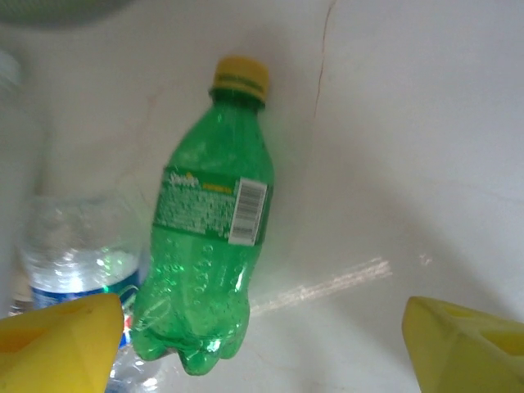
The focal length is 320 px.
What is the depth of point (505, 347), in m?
0.07
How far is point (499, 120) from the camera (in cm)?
18.1
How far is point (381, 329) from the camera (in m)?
0.21
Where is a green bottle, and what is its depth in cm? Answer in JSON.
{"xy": [191, 304], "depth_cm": 15.5}
